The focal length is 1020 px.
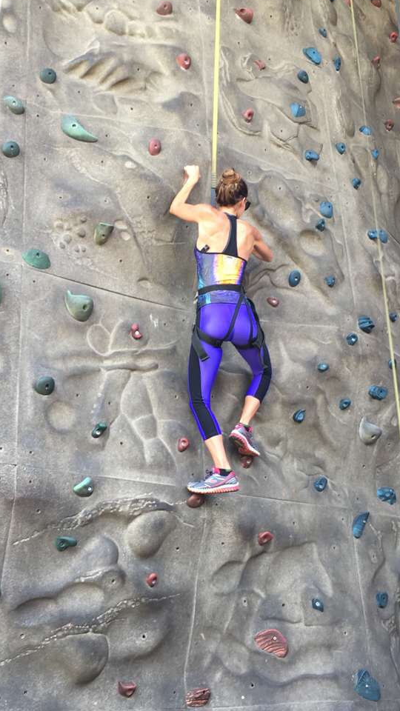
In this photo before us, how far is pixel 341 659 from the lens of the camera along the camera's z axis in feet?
15.1

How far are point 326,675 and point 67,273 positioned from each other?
2.12 metres

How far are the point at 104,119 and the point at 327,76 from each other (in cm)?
163

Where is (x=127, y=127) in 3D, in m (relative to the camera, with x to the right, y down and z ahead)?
(-0.32, -1.02, 4.59)

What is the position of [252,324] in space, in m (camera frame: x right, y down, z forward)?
(0.23, -0.14, 4.41)

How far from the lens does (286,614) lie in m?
4.48

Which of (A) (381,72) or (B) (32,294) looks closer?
(B) (32,294)

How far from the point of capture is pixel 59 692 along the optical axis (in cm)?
380

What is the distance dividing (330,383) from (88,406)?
4.64 ft

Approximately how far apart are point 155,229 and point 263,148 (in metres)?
0.90

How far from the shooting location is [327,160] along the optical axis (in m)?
5.44

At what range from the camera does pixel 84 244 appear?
4311 mm

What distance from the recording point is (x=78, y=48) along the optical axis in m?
4.57

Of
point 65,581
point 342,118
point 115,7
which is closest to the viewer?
point 65,581

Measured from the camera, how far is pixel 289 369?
4.84 m

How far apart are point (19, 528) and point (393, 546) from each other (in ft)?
6.93

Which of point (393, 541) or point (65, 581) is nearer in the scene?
point (65, 581)

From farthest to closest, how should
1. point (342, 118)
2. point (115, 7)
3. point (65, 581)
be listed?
point (342, 118)
point (115, 7)
point (65, 581)

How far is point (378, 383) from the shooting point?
529 cm

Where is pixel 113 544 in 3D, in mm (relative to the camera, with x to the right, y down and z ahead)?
(-346, 758, 4046)

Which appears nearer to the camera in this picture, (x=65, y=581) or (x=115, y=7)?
(x=65, y=581)

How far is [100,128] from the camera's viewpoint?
14.8ft

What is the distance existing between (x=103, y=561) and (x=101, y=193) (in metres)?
1.57
